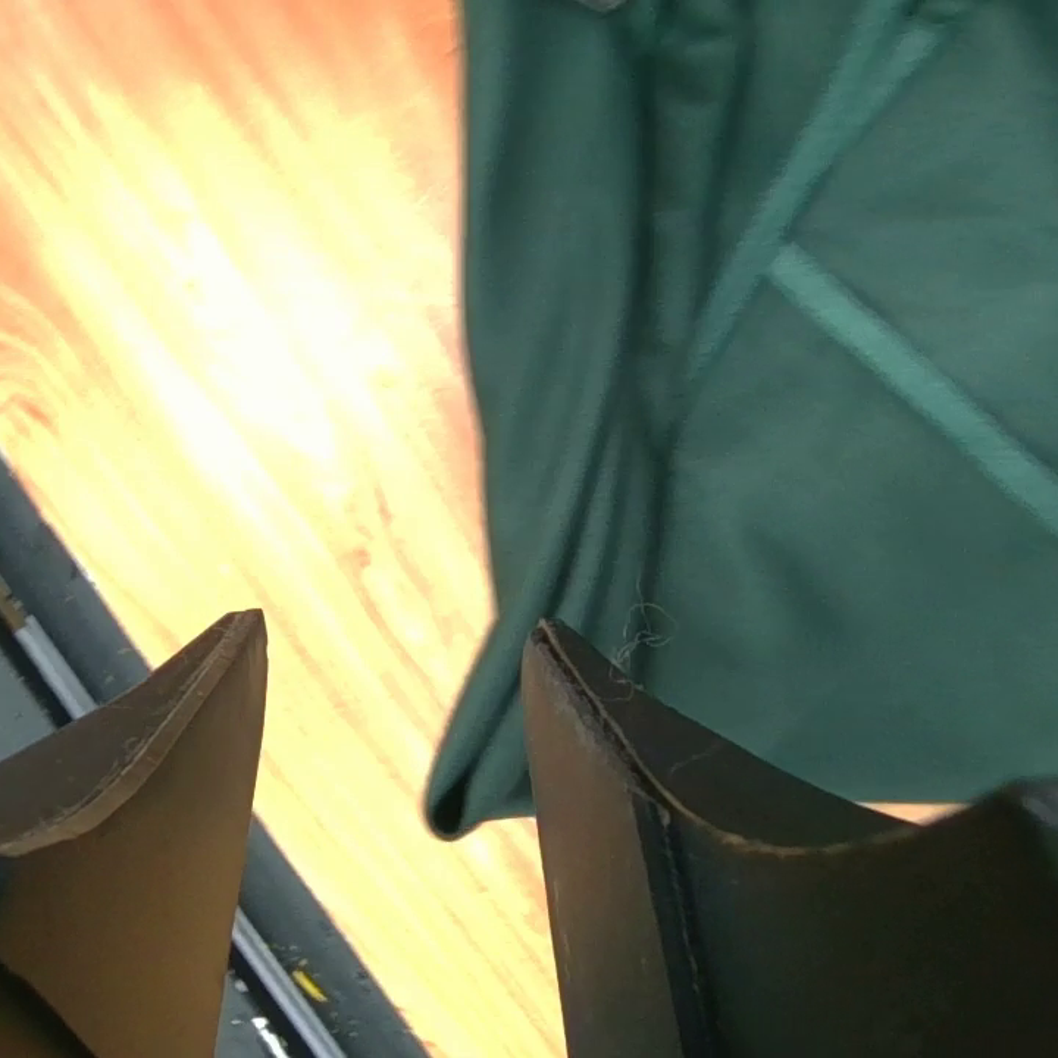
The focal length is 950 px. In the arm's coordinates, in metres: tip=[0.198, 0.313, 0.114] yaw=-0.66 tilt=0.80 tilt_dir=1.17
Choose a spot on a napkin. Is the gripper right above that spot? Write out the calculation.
Napkin: pixel (1013, 440)
Spot straight below the gripper: (495, 548)
Offset right in the image ≈ 0.115 m
Offset up in the image ≈ 0.028 m
Image right, in the arm's axes = (cos(yaw), sin(yaw)) = (cos(-0.66), sin(-0.66)) = (0.790, -0.613)
Image up, in the arm's axes = (-sin(yaw), cos(yaw)) = (0.613, 0.790)
Move = offset right × image right + offset up × image up = 0.115 × (0.790, -0.613) + 0.028 × (0.613, 0.790) = (0.108, -0.048) m
Target = tip + move = (0.198, 0.313) + (0.108, -0.048) = (0.306, 0.265) m
Length of the move = √(0.108² + (-0.048)²) = 0.118 m
Lined up (within 0.02 m)? 0.118 ≥ 0.02, so no
